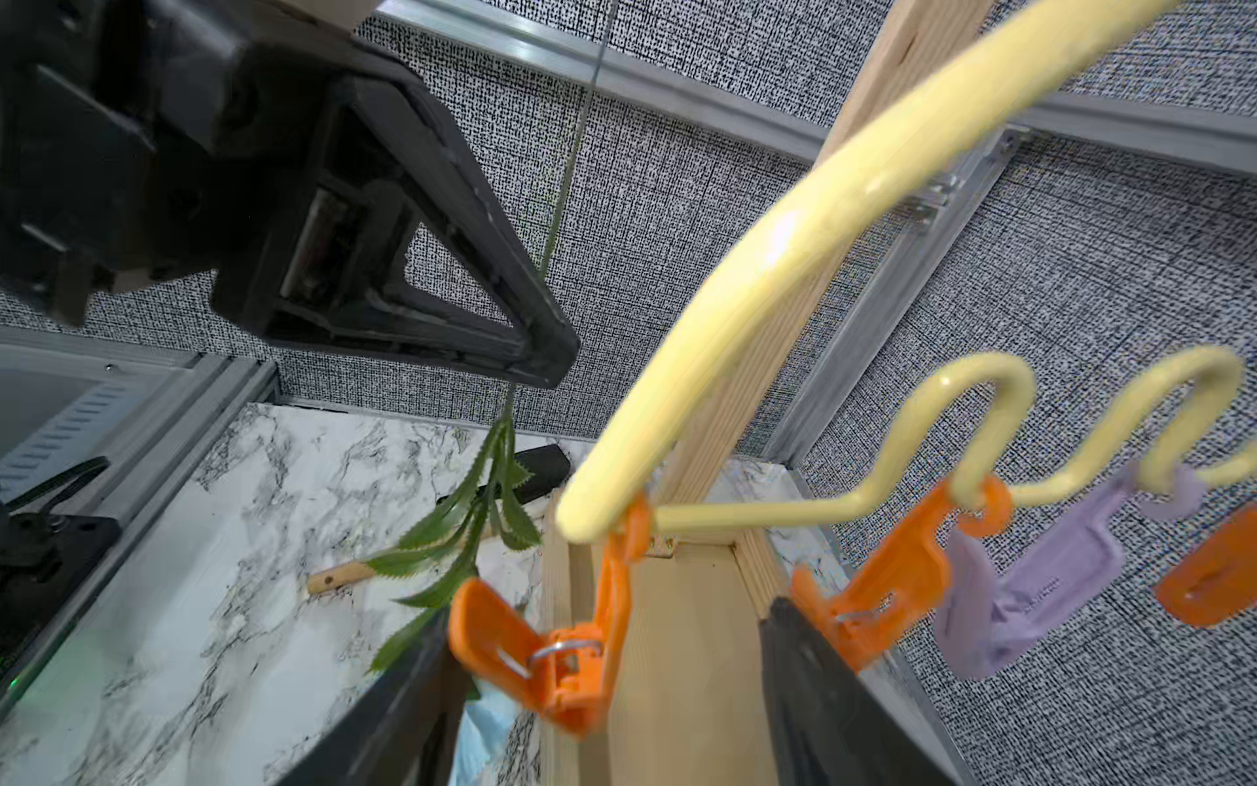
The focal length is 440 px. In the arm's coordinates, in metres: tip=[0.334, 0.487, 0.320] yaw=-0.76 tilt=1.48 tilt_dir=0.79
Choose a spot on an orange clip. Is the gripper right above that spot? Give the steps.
Orange clip: at (512, 656)
Where the gripper would land: (616, 633)
Error right in the image: about -0.021 m
Error up in the image: about -0.004 m
Image right, in the arm's axes = (cos(yaw), sin(yaw)) = (cos(-0.76), sin(-0.76)) = (0.725, -0.689)
Image up, in the arm's axes = (-sin(yaw), cos(yaw)) = (0.689, 0.725)
Move = error right * image right + error up * image up = -0.021 * (0.725, -0.689) + (-0.004) * (0.689, 0.725) = (-0.018, 0.012) m
Goal = tip + move = (0.334, 0.487) + (-0.018, 0.012) = (0.316, 0.499) m
Distance to move = sqrt((-0.018)^2 + 0.012^2) = 0.022 m
Lined up (within 0.02 m)? 0.022 >= 0.02, so no
